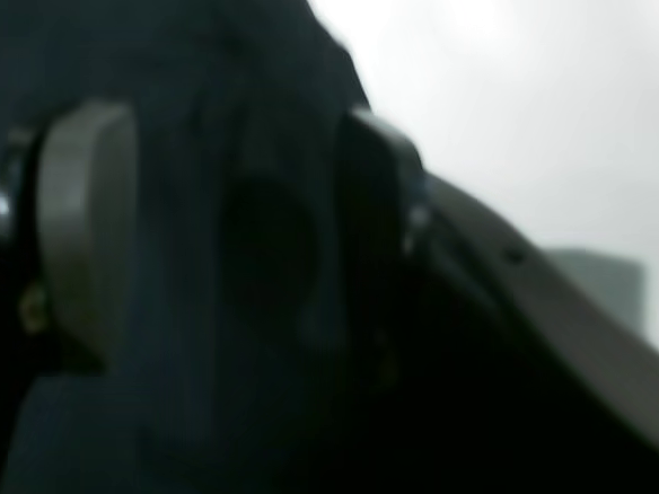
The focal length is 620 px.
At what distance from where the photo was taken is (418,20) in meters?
0.17

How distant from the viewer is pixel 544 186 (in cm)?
17.3

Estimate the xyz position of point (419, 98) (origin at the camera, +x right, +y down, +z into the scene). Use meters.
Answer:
(0.024, -0.041, 0.175)

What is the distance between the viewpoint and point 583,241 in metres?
0.17

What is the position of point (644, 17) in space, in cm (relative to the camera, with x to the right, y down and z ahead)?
(7.7, -5.8, 16.5)

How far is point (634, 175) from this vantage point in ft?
0.56

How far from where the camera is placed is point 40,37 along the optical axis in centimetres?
17.6

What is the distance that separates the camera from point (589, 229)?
0.567ft

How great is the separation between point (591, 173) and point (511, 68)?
0.03 meters

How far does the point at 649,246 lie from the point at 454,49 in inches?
2.77

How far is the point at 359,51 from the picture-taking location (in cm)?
17.6

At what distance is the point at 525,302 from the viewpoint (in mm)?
74

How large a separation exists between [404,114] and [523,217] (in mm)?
42

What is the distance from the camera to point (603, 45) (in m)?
0.17

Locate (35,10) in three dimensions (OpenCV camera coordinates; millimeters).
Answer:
(-91, -73, 176)

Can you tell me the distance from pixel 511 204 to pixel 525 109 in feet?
0.08
